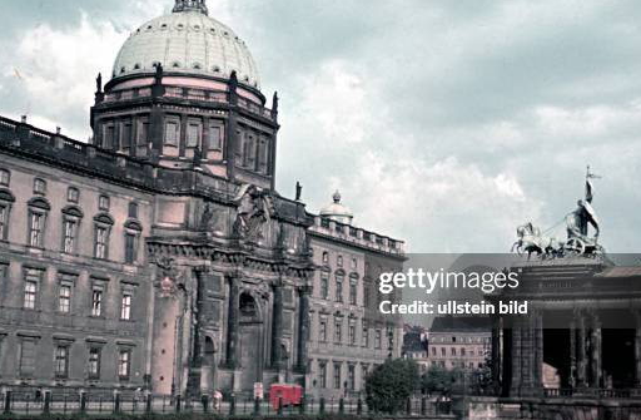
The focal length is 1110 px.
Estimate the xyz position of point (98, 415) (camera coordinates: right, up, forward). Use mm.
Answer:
(-9912, -9159, 49466)

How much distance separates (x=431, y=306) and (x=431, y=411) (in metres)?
10.9

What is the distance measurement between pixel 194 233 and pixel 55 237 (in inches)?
469

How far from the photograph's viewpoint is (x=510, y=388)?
7263cm

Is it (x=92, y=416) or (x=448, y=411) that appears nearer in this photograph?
(x=92, y=416)

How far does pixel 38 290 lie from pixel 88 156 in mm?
9789

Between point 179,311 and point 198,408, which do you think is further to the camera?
point 179,311

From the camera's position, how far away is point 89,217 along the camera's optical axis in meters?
70.9

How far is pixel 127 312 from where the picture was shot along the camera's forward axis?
74118 mm

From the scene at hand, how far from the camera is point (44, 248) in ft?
220

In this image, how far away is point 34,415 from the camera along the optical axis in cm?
4670

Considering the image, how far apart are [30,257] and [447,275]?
25.5 metres

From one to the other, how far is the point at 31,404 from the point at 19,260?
967 centimetres

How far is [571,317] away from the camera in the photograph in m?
71.6

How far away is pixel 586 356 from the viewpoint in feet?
241

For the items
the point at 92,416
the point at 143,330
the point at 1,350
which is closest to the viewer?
the point at 92,416

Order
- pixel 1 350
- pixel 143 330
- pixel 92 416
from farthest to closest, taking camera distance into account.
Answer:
pixel 143 330
pixel 1 350
pixel 92 416

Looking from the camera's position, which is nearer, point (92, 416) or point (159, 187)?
point (92, 416)

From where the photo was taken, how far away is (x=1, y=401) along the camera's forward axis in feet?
191

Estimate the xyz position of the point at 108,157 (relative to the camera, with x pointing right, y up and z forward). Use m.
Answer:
(-14.07, 3.49, 73.51)

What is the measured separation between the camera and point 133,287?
7462 centimetres

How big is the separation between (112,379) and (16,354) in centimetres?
857

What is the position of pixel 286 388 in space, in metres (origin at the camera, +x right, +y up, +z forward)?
(-2.35, -12.13, 75.93)
